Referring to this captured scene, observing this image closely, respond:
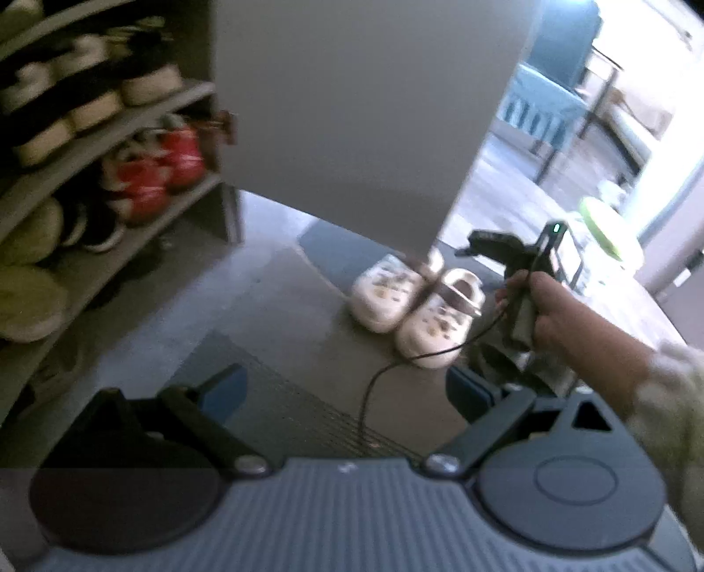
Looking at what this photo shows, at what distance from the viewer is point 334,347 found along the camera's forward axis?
23.09 inches

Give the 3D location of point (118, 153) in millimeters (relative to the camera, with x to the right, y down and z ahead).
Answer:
(-342, -212, 369)

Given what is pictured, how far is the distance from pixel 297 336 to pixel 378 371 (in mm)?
159

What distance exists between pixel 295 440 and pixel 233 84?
1.786 feet

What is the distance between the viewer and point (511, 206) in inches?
38.68

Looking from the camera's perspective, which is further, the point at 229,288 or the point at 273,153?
the point at 229,288

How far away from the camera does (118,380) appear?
47.5cm

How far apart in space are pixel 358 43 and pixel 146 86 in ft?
0.904

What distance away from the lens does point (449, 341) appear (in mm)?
554

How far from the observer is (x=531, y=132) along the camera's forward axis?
981 mm

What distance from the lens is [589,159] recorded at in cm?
157.1

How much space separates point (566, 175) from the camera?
128.7 cm

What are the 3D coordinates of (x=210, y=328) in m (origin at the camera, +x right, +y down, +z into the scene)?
(-0.253, 0.064, 0.569)

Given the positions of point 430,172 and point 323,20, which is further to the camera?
point 430,172

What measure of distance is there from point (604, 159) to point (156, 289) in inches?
109.08

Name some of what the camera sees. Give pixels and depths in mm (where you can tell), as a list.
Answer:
- blue chair (541, 106): 879 mm
- ribbed dark mat (282, 396): 520 mm
- open shoe rack (145, 128)
- grey cabinet door (343, 110): 359 mm

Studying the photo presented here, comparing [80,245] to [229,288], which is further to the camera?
[229,288]

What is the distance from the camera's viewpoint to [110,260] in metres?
0.391
